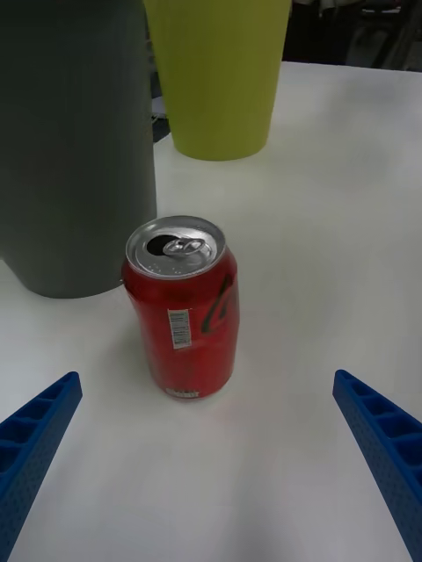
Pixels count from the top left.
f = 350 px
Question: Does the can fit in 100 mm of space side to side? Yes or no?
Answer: yes

